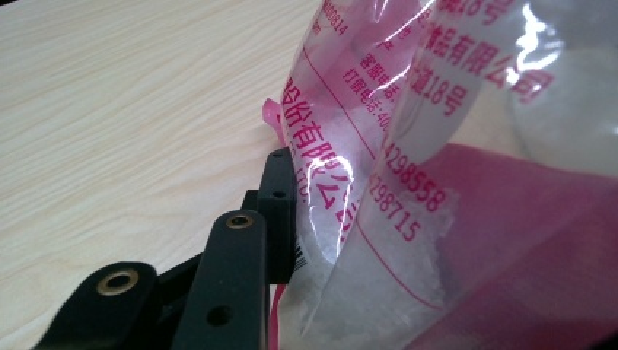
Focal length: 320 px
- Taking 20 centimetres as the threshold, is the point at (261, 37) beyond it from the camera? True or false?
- True.
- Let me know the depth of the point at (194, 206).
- 16.6 centimetres.
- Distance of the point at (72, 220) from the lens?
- 16.7 centimetres.
